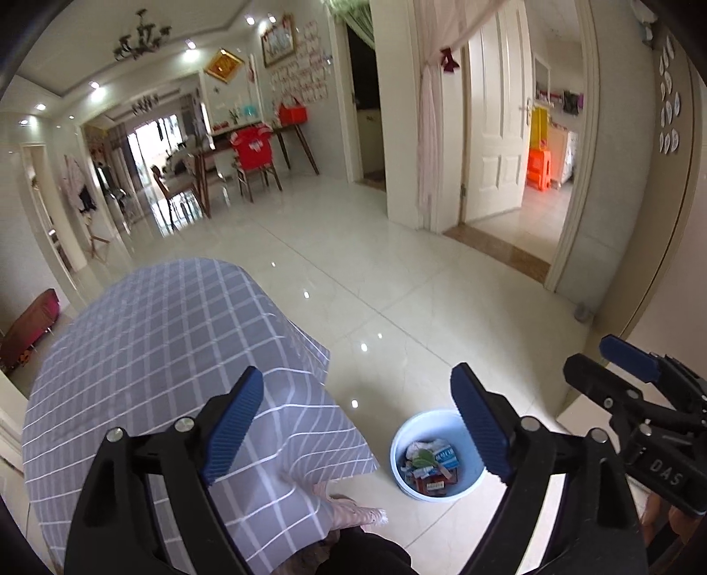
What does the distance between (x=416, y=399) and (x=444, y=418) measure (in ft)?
0.95

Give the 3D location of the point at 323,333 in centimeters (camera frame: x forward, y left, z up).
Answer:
(117.3, 13.7, -16.5)

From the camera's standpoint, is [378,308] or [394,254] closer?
[378,308]

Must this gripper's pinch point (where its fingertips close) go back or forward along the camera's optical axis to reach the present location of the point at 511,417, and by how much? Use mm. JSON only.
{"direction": "back", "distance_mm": 59}

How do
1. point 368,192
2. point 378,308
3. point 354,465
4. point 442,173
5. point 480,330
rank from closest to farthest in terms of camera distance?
point 354,465 < point 480,330 < point 378,308 < point 442,173 < point 368,192

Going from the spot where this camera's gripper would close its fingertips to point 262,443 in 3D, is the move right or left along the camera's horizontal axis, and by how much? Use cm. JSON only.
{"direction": "left", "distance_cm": 7.1}

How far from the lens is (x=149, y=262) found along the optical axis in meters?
1.95

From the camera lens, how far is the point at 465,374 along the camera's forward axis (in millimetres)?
96

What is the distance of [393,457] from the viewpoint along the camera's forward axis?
20.88 inches

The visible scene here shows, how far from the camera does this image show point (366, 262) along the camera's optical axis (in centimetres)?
155.8

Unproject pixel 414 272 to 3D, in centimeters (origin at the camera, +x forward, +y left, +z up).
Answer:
(144.6, -32.0, 12.7)

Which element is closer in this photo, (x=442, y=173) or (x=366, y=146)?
(x=442, y=173)

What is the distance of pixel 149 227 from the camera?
273.0 cm

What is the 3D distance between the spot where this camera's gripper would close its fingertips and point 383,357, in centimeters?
95.2

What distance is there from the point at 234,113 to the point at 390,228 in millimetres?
3488

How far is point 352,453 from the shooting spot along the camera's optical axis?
395 mm

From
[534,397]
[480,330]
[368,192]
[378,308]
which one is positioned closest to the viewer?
[534,397]

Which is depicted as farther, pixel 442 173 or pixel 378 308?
pixel 442 173

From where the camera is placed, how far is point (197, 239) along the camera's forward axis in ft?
6.94

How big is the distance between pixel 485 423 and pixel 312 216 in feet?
7.21

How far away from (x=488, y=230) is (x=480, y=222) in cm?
12.2

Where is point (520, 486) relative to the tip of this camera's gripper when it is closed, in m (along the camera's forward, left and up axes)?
(-0.084, -0.042, -0.013)

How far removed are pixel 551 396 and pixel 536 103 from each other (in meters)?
3.15

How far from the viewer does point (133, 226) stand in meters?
2.94

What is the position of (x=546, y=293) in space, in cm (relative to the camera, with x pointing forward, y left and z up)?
(121.8, -104.4, 1.5)

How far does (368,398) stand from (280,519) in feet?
2.62

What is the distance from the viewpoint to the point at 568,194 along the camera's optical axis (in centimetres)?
237.6
